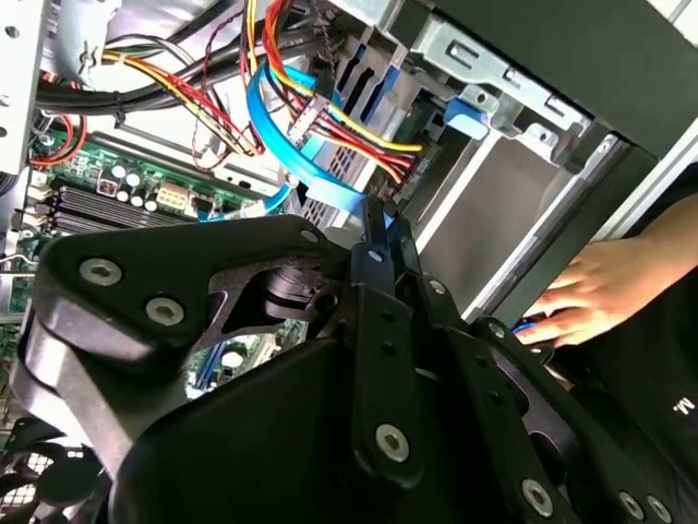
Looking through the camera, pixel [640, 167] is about 18 centimeters away.
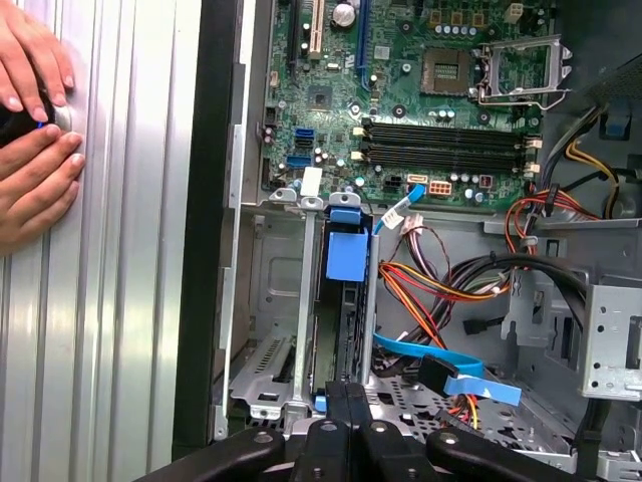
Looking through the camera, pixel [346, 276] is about 22 centimeters away.
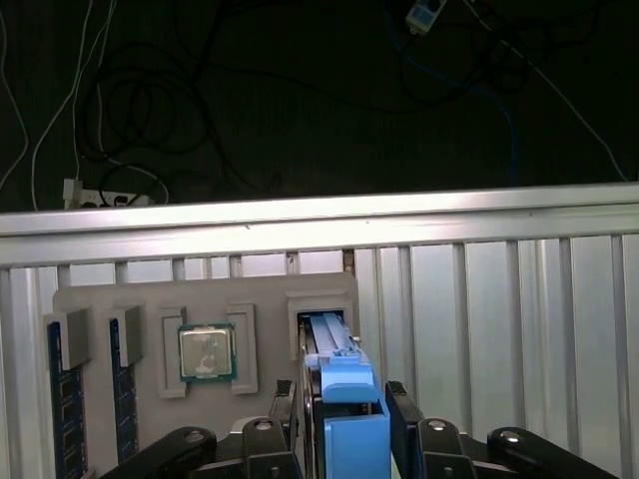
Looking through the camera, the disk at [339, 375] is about 13 centimeters away.
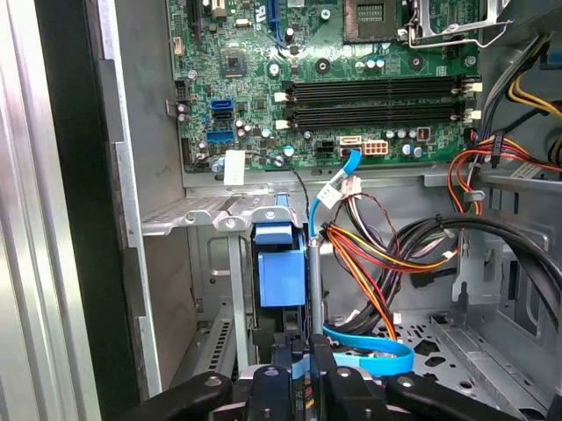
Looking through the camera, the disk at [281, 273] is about 16 centimeters away.
